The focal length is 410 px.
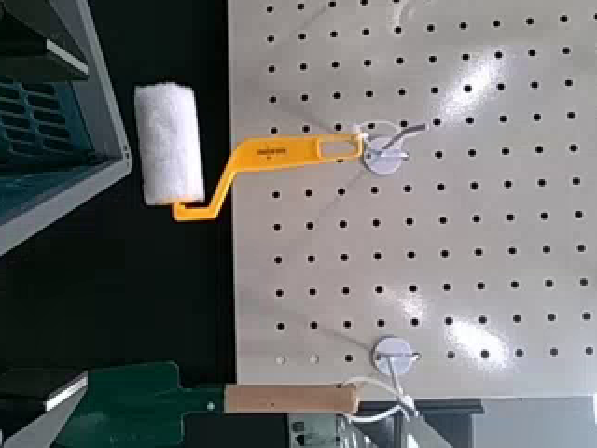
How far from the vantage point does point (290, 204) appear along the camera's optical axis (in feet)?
1.178

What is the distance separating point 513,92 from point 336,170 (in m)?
0.171

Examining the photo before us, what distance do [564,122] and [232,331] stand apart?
35.0 centimetres

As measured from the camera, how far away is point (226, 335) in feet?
1.228

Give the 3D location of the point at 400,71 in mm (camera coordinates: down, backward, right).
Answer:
(-136, -365, 91)

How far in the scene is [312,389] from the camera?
265 millimetres

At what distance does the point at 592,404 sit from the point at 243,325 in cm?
32.0

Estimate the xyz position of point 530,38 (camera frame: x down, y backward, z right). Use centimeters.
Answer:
(-16.5, -36.5, 20.6)

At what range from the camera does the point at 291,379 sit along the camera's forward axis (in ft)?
1.142

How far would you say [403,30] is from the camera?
36.8 centimetres

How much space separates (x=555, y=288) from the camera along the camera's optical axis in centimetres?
34.9

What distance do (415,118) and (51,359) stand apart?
16.09 inches

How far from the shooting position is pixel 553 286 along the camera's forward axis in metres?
0.349

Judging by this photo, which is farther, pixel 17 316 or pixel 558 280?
pixel 17 316

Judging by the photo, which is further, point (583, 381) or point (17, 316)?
point (17, 316)

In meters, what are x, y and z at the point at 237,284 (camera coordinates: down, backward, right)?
(0.054, -0.355, -0.054)

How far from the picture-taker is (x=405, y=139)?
0.360 metres

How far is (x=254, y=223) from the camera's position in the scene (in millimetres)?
359

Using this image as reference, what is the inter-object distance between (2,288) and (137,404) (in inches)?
8.78

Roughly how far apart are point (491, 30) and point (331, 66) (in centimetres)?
14.6

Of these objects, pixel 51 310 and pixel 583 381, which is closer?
pixel 583 381
